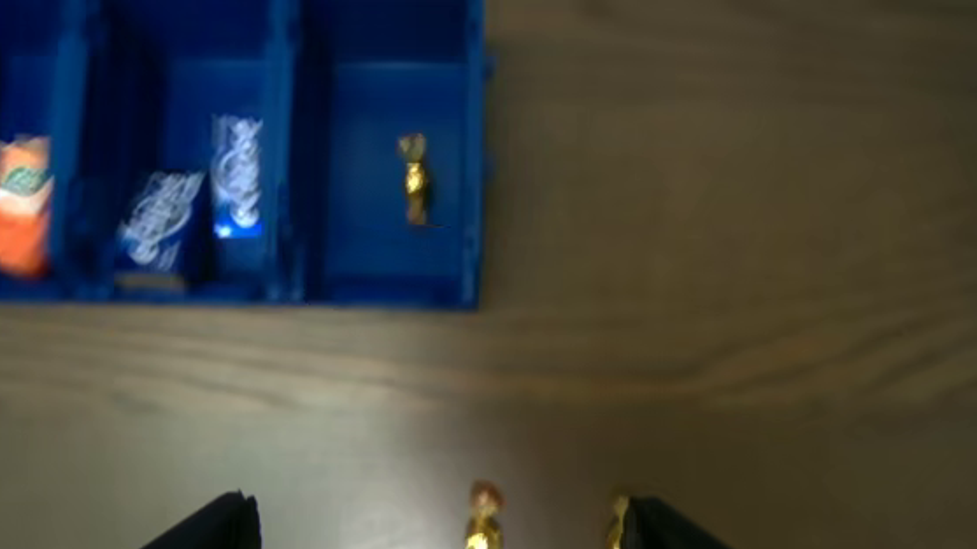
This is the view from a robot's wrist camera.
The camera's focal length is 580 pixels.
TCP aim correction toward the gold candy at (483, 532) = right 17 millimetres / down 185 millimetres
